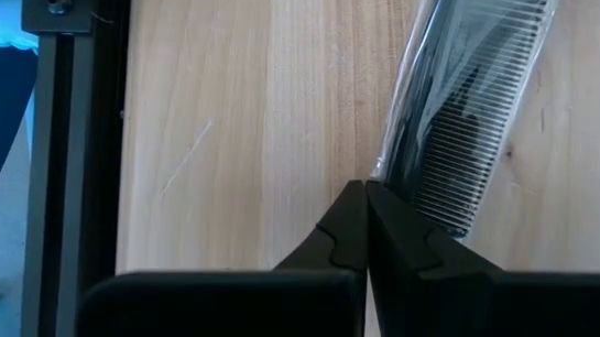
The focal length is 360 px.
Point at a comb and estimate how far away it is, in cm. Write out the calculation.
Position in the image: (484, 24)
Edges: (407, 50), (522, 92)
Span in the image = √((522 − 407)² + (92 − 50)²) = 122 px
Real span ≈ 3.3 cm
Distance from the camera = focal length × real span ÷ span in the image = 360 × 3.3 ÷ 122 = 9.7 cm
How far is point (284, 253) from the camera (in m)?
0.107
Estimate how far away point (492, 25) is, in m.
0.095
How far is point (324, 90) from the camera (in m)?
0.106
